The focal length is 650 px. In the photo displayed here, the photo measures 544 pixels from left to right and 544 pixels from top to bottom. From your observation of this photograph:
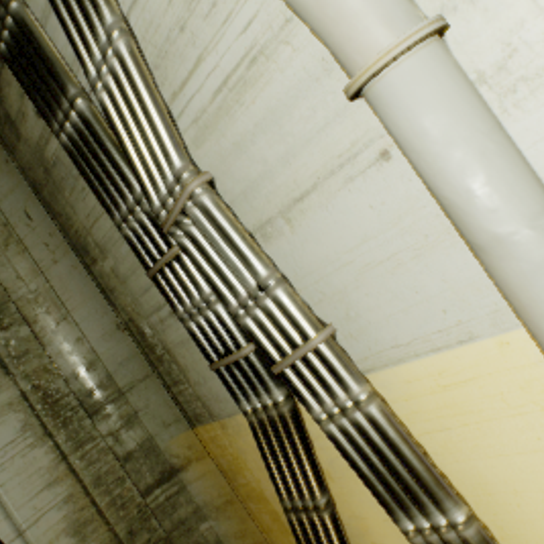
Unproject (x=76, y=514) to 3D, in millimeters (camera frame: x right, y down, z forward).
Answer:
(-1273, 1565, 4177)

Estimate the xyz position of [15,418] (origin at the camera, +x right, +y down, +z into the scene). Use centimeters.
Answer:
(-168, 95, 417)

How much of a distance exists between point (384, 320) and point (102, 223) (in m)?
1.96

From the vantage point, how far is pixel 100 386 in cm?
447

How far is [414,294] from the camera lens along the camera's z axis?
7.93ft

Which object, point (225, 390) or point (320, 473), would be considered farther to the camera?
point (225, 390)

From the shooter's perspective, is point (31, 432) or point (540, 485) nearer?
point (540, 485)

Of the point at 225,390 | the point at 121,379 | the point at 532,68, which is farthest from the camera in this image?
the point at 121,379

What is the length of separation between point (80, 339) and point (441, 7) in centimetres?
342

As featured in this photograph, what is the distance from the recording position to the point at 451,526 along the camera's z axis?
2.73 meters

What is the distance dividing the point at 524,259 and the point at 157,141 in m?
1.64

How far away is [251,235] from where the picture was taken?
290 centimetres

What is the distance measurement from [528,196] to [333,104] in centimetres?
79

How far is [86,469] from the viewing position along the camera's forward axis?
14.1 ft

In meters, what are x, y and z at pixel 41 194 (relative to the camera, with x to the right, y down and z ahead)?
(-1.54, -0.52, 4.22)

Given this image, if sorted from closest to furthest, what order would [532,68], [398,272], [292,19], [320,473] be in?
[532,68] < [292,19] < [398,272] < [320,473]

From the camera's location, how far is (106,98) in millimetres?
2924

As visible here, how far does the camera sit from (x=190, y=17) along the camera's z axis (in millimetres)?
2503

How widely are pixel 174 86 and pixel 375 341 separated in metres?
1.37

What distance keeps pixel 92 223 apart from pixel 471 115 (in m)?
2.73

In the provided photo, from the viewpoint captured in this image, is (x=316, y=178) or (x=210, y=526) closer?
(x=316, y=178)

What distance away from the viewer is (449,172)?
174 centimetres

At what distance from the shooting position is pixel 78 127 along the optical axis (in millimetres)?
3263
